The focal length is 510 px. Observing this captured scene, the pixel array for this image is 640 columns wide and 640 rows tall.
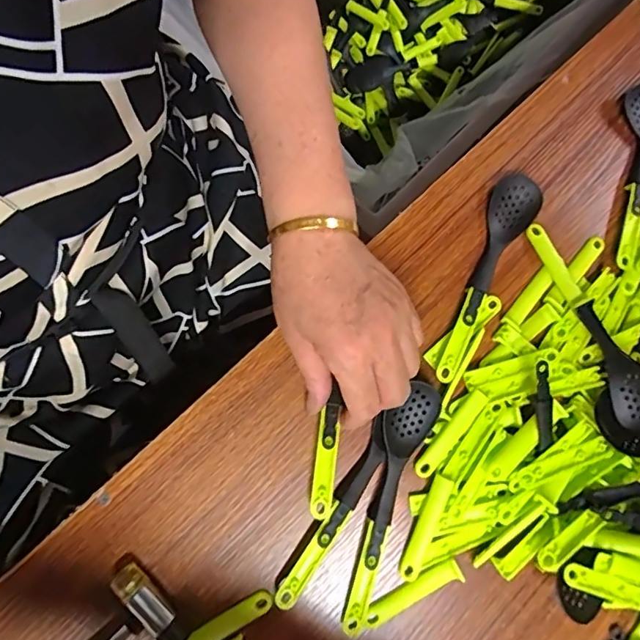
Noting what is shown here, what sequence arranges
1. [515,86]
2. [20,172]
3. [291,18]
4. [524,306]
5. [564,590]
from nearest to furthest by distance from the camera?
[20,172], [291,18], [564,590], [524,306], [515,86]

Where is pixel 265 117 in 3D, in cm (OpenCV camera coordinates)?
(-3.4, -13.1, 32.3)

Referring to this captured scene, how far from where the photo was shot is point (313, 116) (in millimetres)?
323

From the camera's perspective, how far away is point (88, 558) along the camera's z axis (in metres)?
0.37

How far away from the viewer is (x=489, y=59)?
81.1 cm

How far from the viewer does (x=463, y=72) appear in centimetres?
78.8

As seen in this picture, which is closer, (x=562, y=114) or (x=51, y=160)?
(x=51, y=160)

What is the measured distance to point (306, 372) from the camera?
1.182 feet

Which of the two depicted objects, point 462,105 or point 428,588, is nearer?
point 428,588

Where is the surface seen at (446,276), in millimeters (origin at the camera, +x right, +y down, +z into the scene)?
(103, -36, 402)

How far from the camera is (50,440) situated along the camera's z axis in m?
0.46

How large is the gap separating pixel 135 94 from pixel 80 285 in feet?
0.49

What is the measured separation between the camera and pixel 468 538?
377 millimetres

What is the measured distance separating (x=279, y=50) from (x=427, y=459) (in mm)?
302

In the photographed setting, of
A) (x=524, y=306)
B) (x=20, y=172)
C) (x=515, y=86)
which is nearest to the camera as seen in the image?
(x=20, y=172)

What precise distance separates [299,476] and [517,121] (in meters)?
0.34

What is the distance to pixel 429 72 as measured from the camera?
80.4 centimetres

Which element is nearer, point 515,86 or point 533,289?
point 533,289

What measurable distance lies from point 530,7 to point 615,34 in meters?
0.39

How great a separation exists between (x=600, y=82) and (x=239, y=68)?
324 millimetres

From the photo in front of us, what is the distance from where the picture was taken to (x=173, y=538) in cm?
37.3

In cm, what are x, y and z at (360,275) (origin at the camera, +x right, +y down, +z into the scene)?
(2.7, -3.0, 32.8)

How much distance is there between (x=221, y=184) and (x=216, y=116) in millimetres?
61
